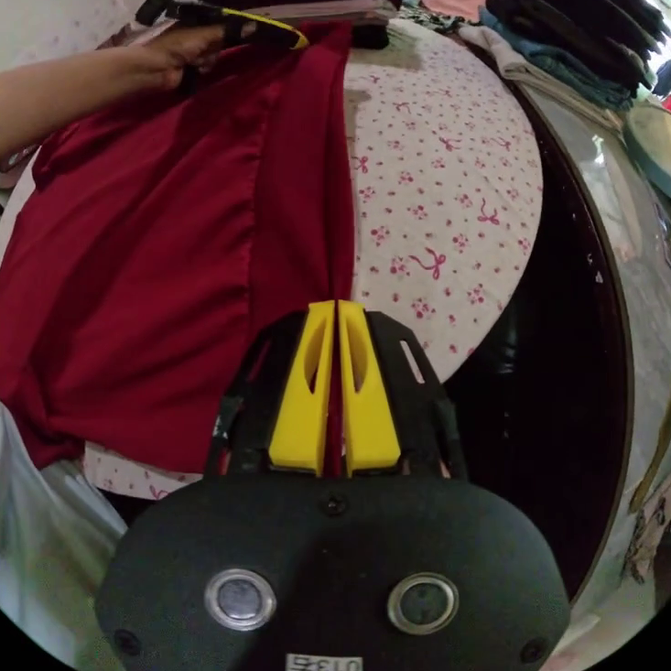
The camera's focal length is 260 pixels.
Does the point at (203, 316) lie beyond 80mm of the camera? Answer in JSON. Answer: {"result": true}
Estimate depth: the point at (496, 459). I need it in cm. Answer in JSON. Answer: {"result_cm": 46.2}
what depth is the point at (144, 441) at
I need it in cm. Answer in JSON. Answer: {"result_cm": 17.7}
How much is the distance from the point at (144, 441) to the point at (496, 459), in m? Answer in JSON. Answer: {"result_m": 0.613}
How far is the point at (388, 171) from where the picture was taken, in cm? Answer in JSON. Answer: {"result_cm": 22.6}
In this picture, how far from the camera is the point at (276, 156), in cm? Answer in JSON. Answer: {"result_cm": 20.2}
